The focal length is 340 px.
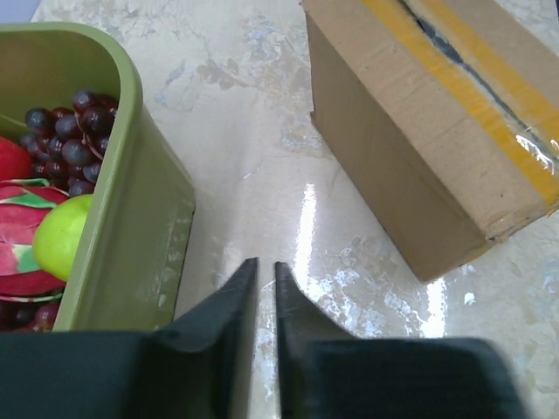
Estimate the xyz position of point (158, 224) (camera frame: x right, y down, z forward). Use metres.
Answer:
(-0.095, 0.009, 0.254)

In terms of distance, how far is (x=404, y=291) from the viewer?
299 millimetres

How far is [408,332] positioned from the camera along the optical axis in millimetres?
287

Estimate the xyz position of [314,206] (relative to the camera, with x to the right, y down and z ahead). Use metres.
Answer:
(0.029, -0.006, 0.338)

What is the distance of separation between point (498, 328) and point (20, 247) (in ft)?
1.233

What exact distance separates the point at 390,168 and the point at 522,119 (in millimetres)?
81

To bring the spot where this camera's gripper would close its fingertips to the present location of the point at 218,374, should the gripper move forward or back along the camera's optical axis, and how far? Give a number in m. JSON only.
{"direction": "back", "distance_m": 0.102}

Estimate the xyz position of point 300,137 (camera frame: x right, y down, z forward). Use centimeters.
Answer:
(1.6, -8.1, 36.8)

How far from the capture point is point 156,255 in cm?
25.5

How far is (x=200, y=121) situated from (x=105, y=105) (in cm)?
14.1

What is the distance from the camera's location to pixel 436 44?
0.212 m

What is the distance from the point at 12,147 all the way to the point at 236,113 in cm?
22.0

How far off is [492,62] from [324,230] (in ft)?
0.613

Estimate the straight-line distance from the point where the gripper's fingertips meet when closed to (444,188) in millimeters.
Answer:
109

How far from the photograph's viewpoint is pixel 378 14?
0.745 ft

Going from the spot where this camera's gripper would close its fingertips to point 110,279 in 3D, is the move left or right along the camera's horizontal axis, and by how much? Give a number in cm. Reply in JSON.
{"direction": "left", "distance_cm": 9.0}

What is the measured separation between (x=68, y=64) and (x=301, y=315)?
0.271 meters

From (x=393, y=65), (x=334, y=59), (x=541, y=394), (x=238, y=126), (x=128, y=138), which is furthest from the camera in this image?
(x=238, y=126)

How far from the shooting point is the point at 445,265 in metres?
0.240

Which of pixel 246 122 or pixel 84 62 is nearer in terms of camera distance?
pixel 84 62

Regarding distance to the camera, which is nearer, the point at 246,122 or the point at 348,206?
the point at 348,206

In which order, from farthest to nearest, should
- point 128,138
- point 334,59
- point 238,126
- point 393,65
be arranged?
point 238,126 → point 334,59 → point 393,65 → point 128,138

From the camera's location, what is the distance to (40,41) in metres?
0.236

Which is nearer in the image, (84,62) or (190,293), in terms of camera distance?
(84,62)

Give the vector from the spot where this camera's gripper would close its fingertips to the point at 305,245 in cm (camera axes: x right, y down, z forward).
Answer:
(2.7, 0.7, 17.7)

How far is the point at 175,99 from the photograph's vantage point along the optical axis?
410 mm

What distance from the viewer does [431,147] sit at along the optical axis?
19.3 cm
